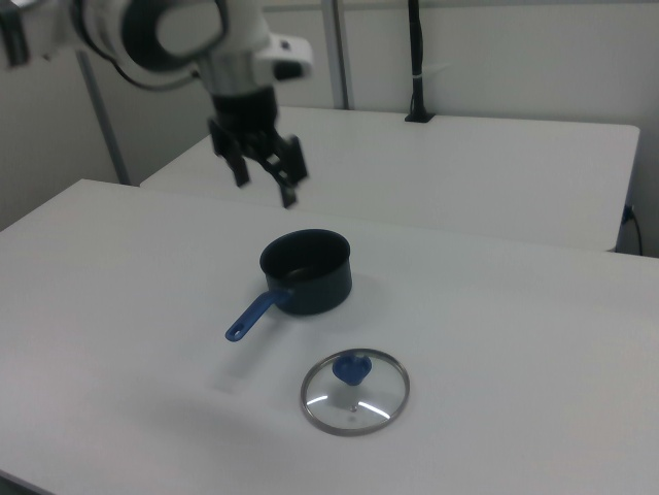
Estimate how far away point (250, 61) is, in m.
0.680
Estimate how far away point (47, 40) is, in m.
0.633
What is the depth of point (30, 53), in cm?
62.3
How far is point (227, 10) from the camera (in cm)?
63.8
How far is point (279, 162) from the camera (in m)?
0.778
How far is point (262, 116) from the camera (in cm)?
73.2
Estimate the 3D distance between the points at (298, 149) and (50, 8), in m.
0.297
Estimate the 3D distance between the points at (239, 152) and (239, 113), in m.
0.101
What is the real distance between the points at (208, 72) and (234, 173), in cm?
18.2
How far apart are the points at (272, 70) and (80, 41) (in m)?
0.202
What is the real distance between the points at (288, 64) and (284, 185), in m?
0.151
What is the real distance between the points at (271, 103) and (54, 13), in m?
0.244
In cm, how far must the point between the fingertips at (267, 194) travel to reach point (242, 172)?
4.8
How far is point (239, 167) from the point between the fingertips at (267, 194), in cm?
5.3
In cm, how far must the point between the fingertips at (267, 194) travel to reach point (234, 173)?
5.3
